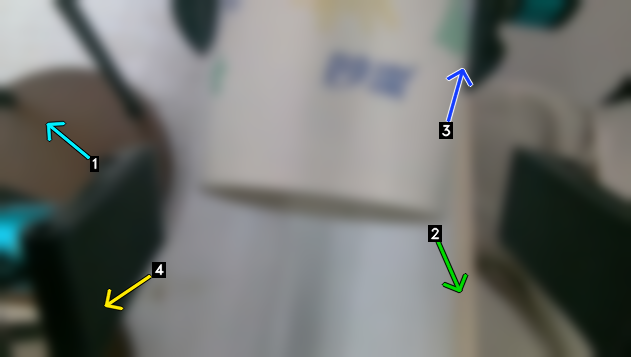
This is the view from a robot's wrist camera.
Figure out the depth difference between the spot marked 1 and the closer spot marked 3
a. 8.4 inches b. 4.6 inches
b

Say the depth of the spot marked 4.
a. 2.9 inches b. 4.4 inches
a

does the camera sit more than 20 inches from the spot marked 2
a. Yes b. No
b

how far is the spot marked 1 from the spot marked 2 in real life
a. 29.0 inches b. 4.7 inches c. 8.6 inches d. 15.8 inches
c

